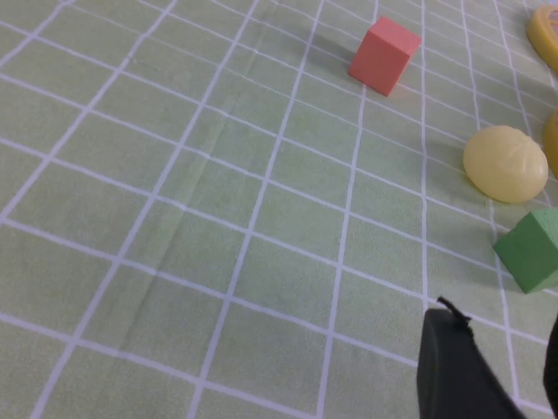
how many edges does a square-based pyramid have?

eight edges

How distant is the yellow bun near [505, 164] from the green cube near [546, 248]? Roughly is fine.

0.07 m.

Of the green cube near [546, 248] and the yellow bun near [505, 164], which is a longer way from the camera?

The yellow bun.

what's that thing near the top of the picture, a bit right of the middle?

it's a red block.

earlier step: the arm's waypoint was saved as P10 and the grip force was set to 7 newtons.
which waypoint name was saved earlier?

the waypoint was saved as P10.

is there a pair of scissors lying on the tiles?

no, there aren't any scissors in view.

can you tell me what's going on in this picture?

a dark gripper at the bottom right hovers over a greenish tiled surface with a few coloured blocks, a rounded cream object and some yellow things along the right edge.

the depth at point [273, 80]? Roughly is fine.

0.34 m.

